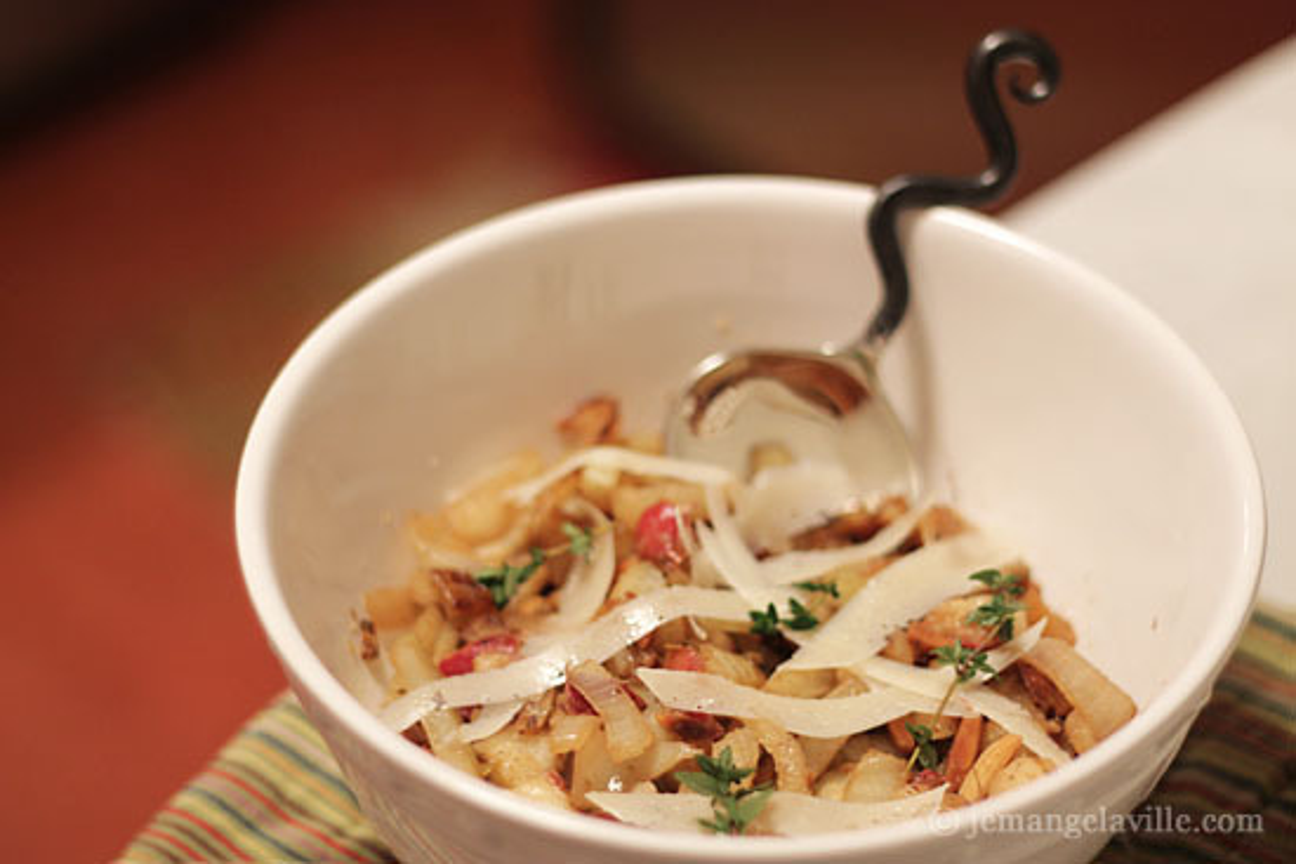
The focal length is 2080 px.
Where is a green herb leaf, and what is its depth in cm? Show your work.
Location: (724, 794)
Endpoints: (698, 756), (750, 822)
Span in pixels = √((750 − 698)² + (822 − 756)²) = 84 px
True span ≈ 1.1 cm
Depth = focal length × true span ÷ span in pixels = 2080 × 1.1 ÷ 84 = 27.2 cm
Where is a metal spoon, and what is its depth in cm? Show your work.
Location: (847, 375)
Endpoints: (743, 474), (1045, 45)
Span in pixels = √((1045 − 743)² + (474 − 45)²) = 525 px
True span ≈ 9.1 cm
Depth = focal length × true span ÷ span in pixels = 2080 × 9.1 ÷ 525 = 36.1 cm
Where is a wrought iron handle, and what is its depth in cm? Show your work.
Location: (957, 184)
Endpoints: (863, 347), (1037, 36)
Span in pixels = √((1037 − 863)² + (347 − 36)²) = 356 px
True span ≈ 6.0 cm
Depth = focal length × true span ÷ span in pixels = 2080 × 6.0 ÷ 356 = 35.1 cm
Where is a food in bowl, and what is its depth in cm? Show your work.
Location: (724, 646)
Endpoints: (364, 603), (1127, 695)
Span in pixels = √((1127 − 364)² + (695 − 603)²) = 769 px
True span ≈ 11.7 cm
Depth = focal length × true span ÷ span in pixels = 2080 × 11.7 ÷ 769 = 31.6 cm
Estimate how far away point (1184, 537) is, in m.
0.309
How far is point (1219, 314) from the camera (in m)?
0.410
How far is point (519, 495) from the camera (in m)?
0.351
